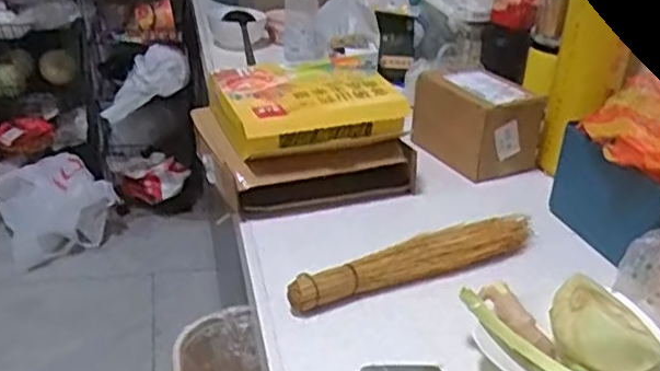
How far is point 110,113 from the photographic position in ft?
7.070

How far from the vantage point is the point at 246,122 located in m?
0.936

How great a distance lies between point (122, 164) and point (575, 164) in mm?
1674

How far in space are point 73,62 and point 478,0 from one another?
168.6 centimetres

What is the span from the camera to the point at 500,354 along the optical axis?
702 millimetres

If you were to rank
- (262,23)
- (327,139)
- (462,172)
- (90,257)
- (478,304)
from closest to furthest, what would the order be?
(478,304), (327,139), (462,172), (262,23), (90,257)

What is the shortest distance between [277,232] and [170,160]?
151.7 cm

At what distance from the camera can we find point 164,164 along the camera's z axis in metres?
2.357

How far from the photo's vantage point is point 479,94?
107.8cm

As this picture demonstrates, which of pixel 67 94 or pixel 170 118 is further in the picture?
pixel 67 94

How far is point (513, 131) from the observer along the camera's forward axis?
3.507 ft

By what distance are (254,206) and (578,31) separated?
1.740 ft

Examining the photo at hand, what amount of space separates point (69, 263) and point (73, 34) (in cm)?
75.9

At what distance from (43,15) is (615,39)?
1.744m

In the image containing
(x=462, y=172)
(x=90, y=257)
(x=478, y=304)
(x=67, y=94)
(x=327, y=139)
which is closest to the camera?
(x=478, y=304)

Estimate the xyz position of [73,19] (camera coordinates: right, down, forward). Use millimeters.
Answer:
(-847, -550, 2355)

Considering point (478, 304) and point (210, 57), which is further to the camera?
point (210, 57)

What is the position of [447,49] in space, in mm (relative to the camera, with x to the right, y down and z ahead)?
(241, -279, 1464)

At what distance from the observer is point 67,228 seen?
2.198m

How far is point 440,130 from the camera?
1166mm

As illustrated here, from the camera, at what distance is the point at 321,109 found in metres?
0.976

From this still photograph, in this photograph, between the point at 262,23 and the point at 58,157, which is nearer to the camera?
the point at 262,23

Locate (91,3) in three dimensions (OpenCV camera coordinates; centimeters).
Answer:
(-78.7, -59.9, 234.7)
